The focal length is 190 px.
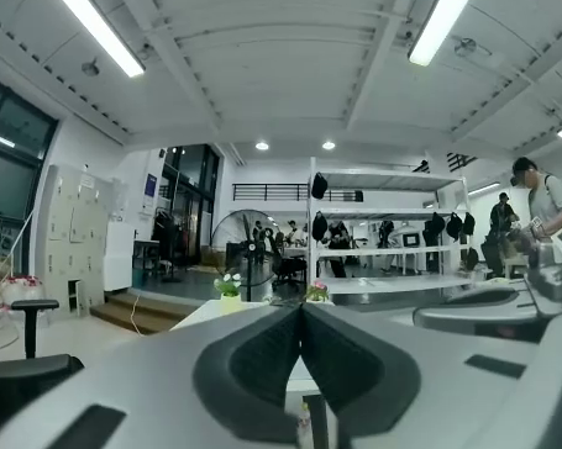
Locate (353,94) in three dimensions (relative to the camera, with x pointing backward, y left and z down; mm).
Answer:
(-1863, -867, -1592)

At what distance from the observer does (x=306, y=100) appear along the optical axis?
2.110 m

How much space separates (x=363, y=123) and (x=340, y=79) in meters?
0.921

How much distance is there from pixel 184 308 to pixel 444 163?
4374mm

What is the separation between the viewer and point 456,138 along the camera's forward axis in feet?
7.027

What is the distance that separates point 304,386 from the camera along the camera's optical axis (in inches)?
13.70

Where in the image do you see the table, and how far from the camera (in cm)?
(214, 311), 84.2 cm

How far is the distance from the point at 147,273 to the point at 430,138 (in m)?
5.812

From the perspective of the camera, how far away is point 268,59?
59.46 inches

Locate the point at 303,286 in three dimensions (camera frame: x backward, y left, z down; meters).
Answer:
(-3.224, -0.384, 1.116)

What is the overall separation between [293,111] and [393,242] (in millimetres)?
2172

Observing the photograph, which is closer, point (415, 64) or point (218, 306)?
point (218, 306)

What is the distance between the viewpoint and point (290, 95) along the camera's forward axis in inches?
80.42

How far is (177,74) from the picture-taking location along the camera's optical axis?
145.1 centimetres

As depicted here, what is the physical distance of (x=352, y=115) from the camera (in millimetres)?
2062

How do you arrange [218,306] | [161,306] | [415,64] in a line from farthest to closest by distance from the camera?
[161,306]
[415,64]
[218,306]

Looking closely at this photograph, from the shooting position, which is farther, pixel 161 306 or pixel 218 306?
pixel 161 306

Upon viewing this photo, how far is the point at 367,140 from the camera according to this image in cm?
247.1
